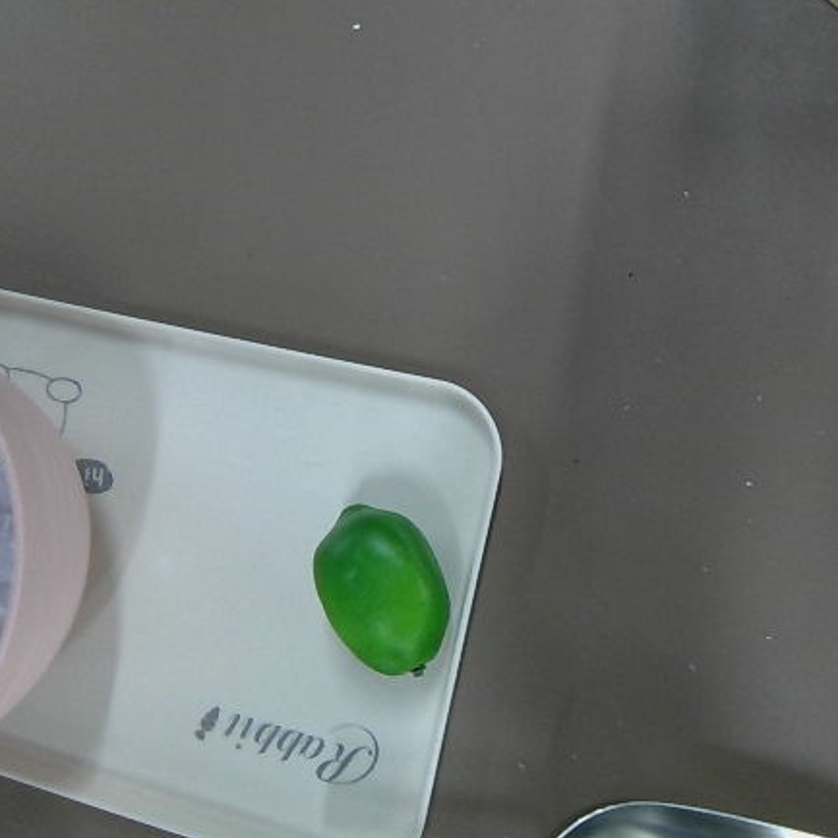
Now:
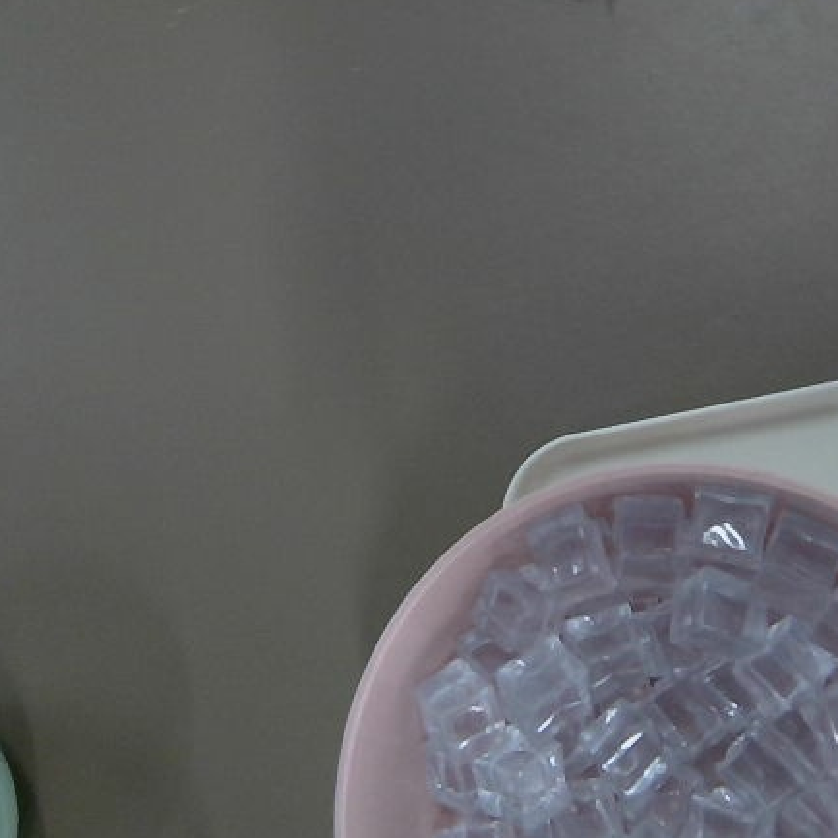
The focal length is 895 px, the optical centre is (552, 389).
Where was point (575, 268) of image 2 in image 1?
[62, 165]
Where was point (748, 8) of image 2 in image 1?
[261, 14]
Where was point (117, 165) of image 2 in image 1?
out of view
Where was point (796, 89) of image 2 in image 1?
[264, 93]
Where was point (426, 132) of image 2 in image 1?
[9, 14]
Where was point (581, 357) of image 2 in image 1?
[37, 234]
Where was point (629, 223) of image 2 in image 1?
[111, 147]
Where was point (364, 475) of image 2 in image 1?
out of view
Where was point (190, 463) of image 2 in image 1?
out of view
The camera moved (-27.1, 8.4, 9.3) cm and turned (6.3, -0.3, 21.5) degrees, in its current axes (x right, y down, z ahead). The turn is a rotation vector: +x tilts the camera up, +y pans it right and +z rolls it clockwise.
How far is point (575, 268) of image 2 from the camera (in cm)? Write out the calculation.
Same point in image 1: (62, 165)
Lens distortion: small
Corrected for the turn = (62, 165) rotated by (-6.3, 0.3, -21.5) degrees = (43, 455)
Parallax in x = 43 - 575 = -532 px
Pixels from centre = 43 - 552 = -509 px
Depth = (focal length · move right - pixels from centre · move ahead) / parallax = (895 · (-27.1) - (-509) · 9.3) / (-532) = (-24254.5 - (-4733.7)) / (-532) = -19520.8 / (-532) = 36.7 cm
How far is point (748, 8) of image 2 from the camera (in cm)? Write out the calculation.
Same point in image 1: (261, 14)
Lens distortion: small
Corrected for the turn = (261, 14) rotated by (-6.3, 0.3, -21.5) degrees = (180, 249)
Parallax in x = 180 - 748 = -568 px
Pixels from centre = 180 - 552 = -372 px
Depth = (focal length · move right - pixels from centre · move ahead) / parallax = (895 · (-27.1) - (-372) · 9.3) / (-568) = (-24254.5 - (-3459.6)) / (-568) = -20794.9 / (-568) = 36.6 cm
